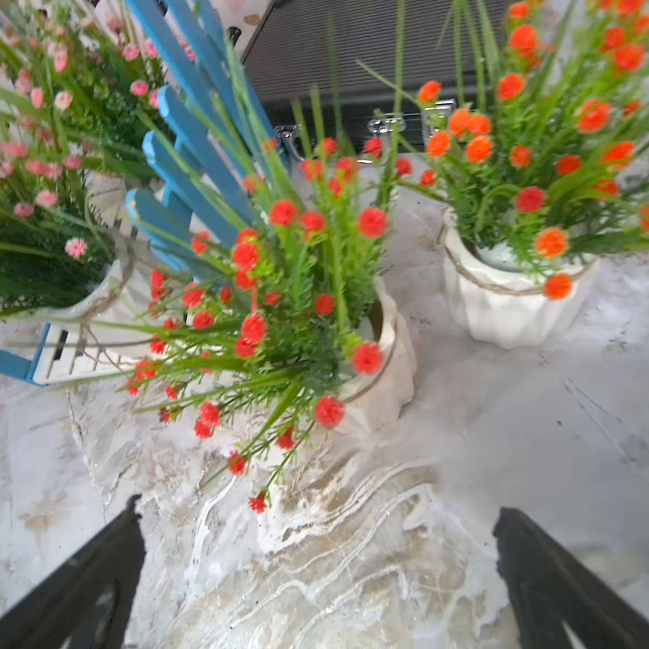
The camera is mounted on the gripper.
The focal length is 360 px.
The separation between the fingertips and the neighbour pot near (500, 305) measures 6 in.
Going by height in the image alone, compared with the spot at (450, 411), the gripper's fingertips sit lower.
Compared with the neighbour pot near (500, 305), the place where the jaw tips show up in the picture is lower.
